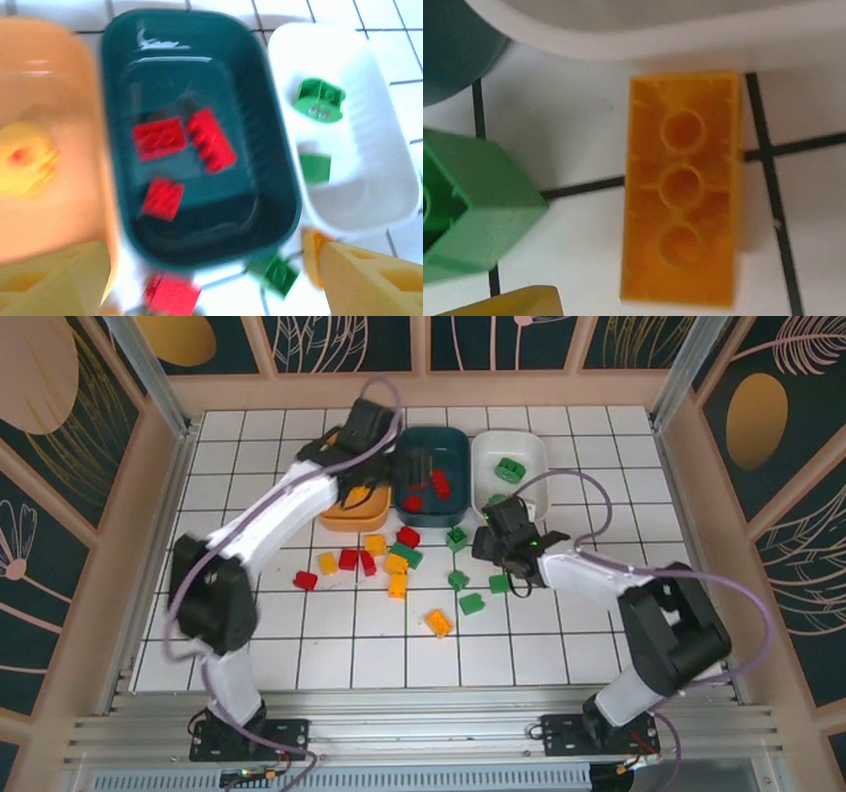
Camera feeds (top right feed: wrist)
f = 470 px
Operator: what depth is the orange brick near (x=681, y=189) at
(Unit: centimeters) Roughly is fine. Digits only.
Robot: 13
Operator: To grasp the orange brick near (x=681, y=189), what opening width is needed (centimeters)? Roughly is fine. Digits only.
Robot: 3
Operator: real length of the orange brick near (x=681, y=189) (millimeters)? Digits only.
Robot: 63
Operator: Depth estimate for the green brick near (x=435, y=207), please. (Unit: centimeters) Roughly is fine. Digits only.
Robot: 13
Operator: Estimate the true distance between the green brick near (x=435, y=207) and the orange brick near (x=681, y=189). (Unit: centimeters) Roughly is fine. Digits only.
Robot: 7
